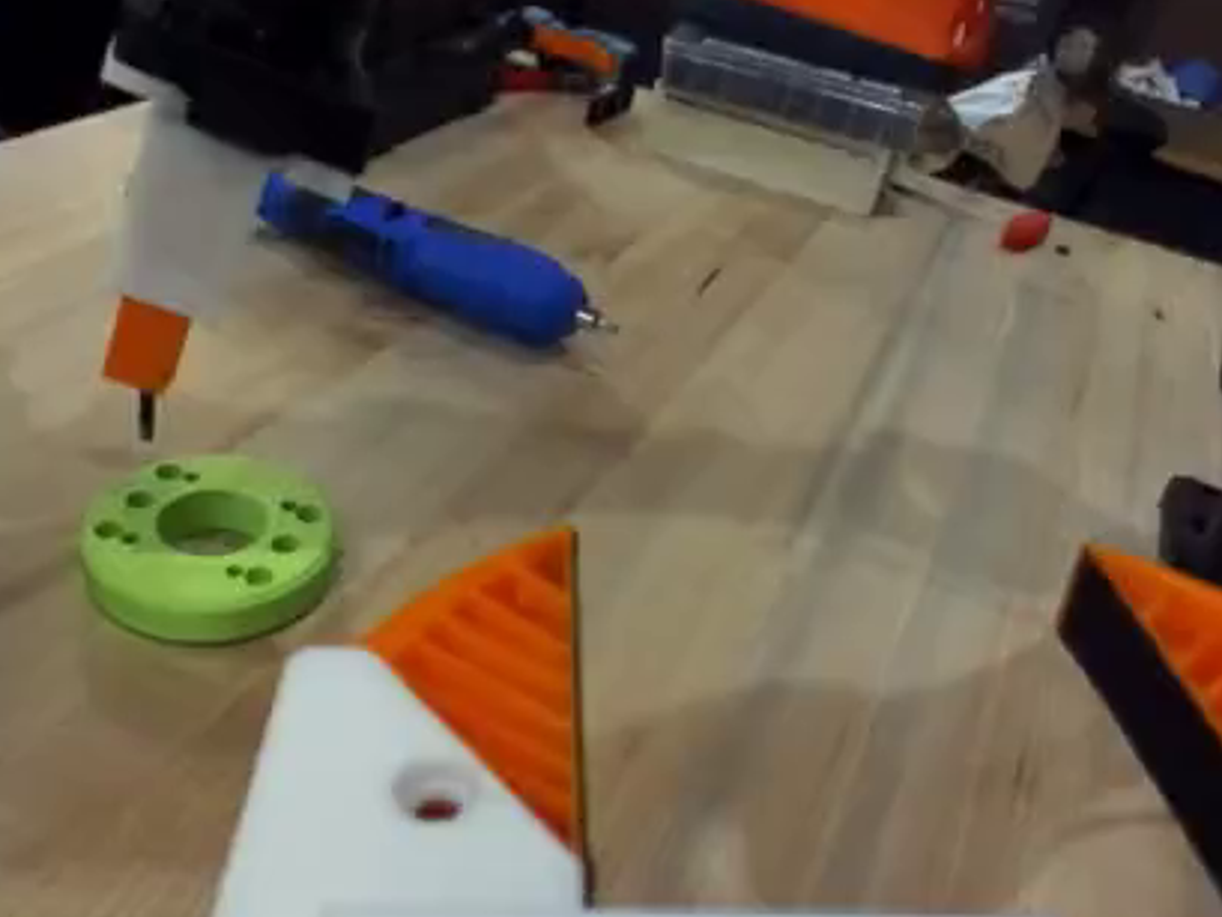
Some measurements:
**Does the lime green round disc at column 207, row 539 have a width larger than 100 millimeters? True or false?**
false

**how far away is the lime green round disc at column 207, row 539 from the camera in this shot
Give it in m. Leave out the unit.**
0.414

